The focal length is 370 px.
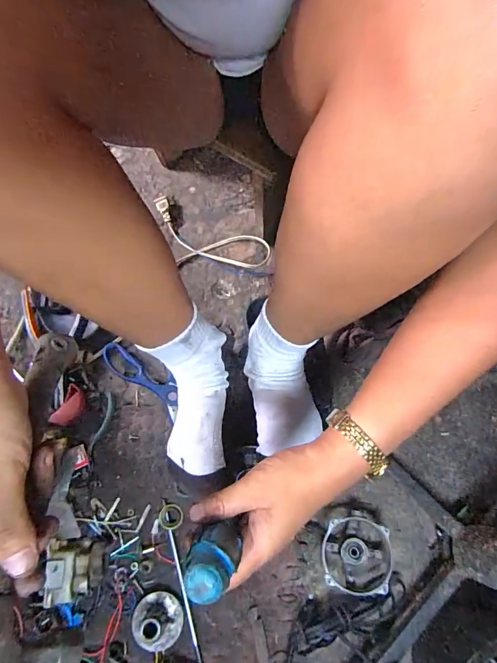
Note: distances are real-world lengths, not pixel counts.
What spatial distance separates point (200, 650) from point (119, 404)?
32.6 cm

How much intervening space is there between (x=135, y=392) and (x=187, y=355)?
176mm

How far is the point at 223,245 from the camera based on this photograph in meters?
0.64

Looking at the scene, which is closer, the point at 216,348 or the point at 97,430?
the point at 216,348

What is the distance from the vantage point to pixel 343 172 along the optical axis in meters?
0.18

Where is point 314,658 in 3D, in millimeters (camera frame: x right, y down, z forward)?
(80, 396, 417)

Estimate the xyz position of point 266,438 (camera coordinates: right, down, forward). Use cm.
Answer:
(2.2, 12.8, 43.1)

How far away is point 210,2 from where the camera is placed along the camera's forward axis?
0.28 m

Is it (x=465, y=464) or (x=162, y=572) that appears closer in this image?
(x=162, y=572)

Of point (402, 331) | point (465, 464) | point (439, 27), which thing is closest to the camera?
point (439, 27)

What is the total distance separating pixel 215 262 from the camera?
2.058ft

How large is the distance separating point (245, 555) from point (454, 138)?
25.7 cm

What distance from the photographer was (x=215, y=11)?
0.928 ft

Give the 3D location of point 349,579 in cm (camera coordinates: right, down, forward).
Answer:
(12.3, 30.2, 42.8)

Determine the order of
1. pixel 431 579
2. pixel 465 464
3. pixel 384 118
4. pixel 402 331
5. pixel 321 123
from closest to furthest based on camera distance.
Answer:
1. pixel 384 118
2. pixel 321 123
3. pixel 402 331
4. pixel 431 579
5. pixel 465 464

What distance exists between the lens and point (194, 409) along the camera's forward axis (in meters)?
0.45

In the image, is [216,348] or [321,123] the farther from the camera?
[216,348]

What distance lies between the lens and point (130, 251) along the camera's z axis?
29.1 cm

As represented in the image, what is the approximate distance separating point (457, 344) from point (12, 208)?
0.29 metres

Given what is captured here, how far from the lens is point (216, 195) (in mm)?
674

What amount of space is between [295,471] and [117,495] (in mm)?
325

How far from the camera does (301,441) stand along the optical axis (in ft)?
1.42

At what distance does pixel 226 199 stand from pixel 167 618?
24.42 inches
